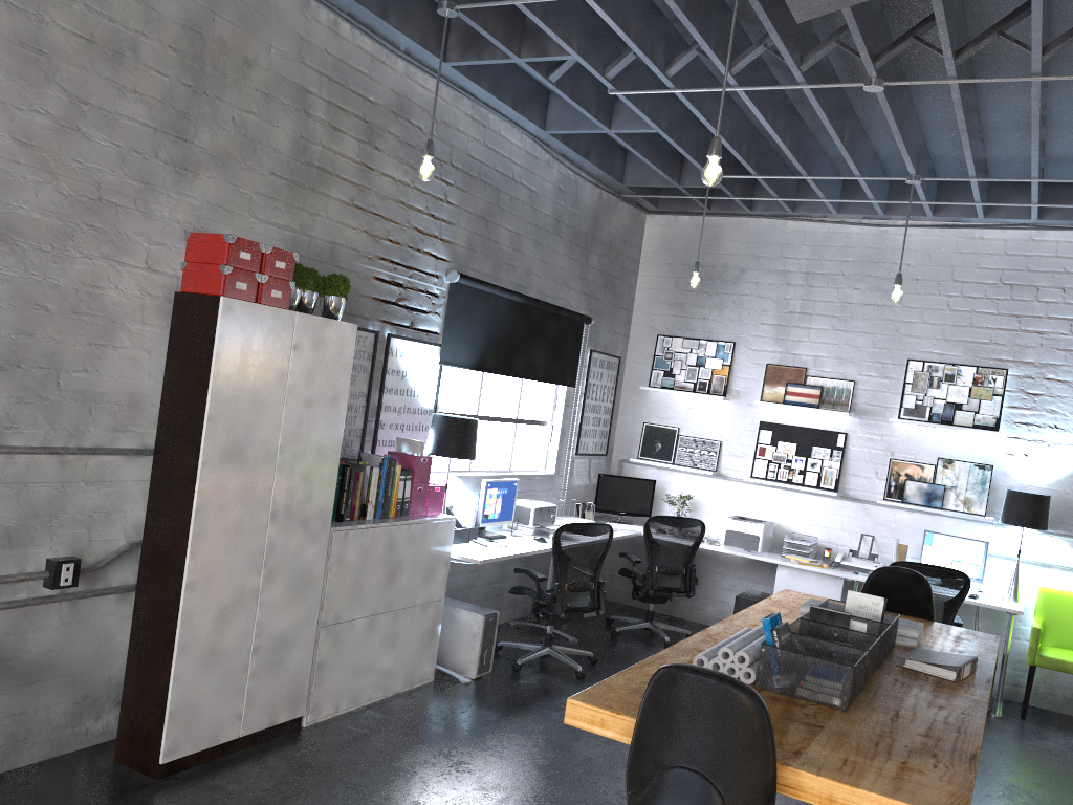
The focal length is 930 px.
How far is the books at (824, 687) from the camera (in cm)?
325.0
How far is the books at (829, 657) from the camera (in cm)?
354.8
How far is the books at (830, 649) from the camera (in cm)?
354.9
